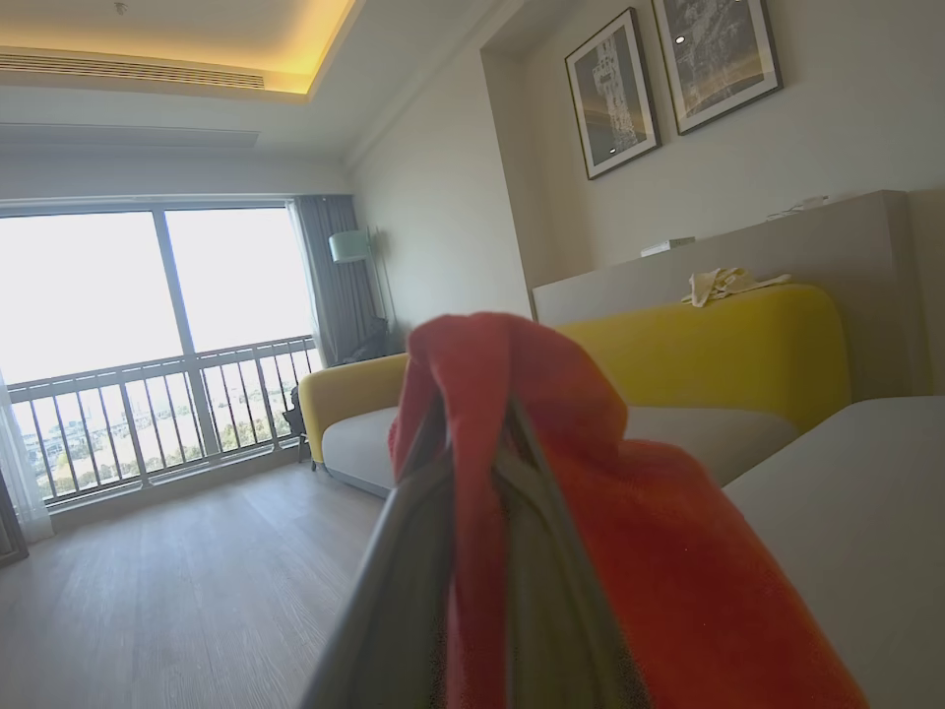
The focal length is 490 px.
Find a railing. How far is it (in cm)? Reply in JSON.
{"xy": [122, 424], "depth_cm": 289.1}
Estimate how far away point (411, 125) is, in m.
2.796
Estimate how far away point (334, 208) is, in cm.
337.4
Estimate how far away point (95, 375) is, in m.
2.840
